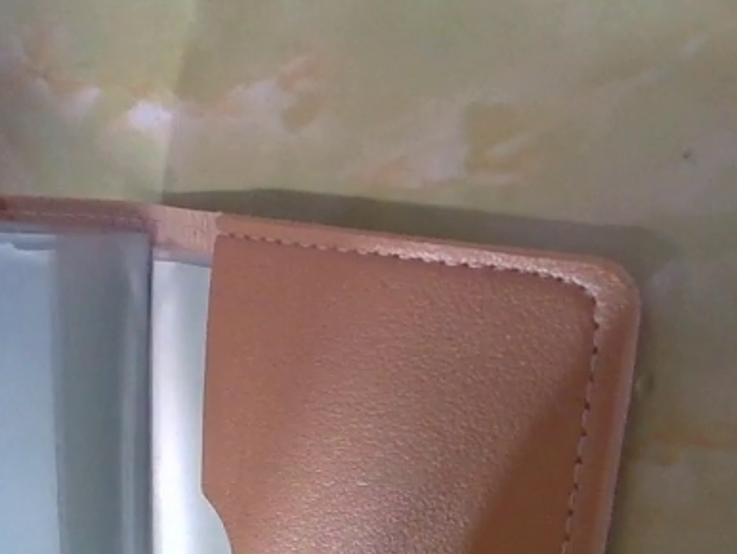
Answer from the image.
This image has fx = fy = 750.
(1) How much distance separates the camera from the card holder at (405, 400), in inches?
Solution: 3.6 in
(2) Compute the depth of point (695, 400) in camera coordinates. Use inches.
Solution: 2.9 in
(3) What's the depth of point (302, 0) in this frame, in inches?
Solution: 4.0 in
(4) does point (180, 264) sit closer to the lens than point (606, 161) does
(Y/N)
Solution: N
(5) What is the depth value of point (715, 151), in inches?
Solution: 2.9 in
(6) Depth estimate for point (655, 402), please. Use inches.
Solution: 3.0 in
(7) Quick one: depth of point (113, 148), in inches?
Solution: 5.1 in
